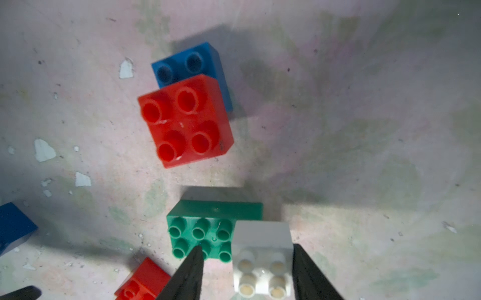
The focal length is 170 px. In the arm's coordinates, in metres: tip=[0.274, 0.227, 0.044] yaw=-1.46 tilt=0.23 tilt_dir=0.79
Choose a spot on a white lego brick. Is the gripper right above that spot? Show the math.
White lego brick: at (261, 246)
Spot straight below the gripper: (242, 249)
Error right in the picture ≈ 0.010 m
Error up in the picture ≈ 0.011 m
Picture right, in the arm's axes = (cos(yaw), sin(yaw)) = (cos(-1.46), sin(-1.46)) = (0.111, -0.994)
Picture up, in the arm's axes = (-sin(yaw), cos(yaw)) = (0.994, 0.111)
Move = error right × picture right + error up × picture up = 0.010 × (0.111, -0.994) + 0.011 × (0.994, 0.111) = (0.012, -0.009) m
New position = tip + move = (0.274, 0.227) + (0.012, -0.009) = (0.286, 0.218) m
Distance to move = √(0.012² + (-0.009)²) = 0.015 m
Lined up (within 0.02 m)? 0.015 < 0.02, so yes
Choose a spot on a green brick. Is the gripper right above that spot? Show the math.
Green brick: at (201, 222)
Spot straight below the gripper: (242, 249)
Error right in the picture ≈ -0.028 m
Error up in the picture ≈ 0.006 m
Picture right, in the arm's axes = (cos(yaw), sin(yaw)) = (cos(-1.46), sin(-1.46)) = (0.111, -0.994)
Picture up, in the arm's axes = (-sin(yaw), cos(yaw)) = (0.994, 0.111)
Move = error right × picture right + error up × picture up = -0.028 × (0.111, -0.994) + 0.006 × (0.994, 0.111) = (0.003, 0.028) m
New position = tip + move = (0.274, 0.227) + (0.003, 0.028) = (0.277, 0.255) m
Distance to move = √(0.003² + 0.028²) = 0.028 m
Lined up (within 0.02 m)? 0.028 ≥ 0.02, so no
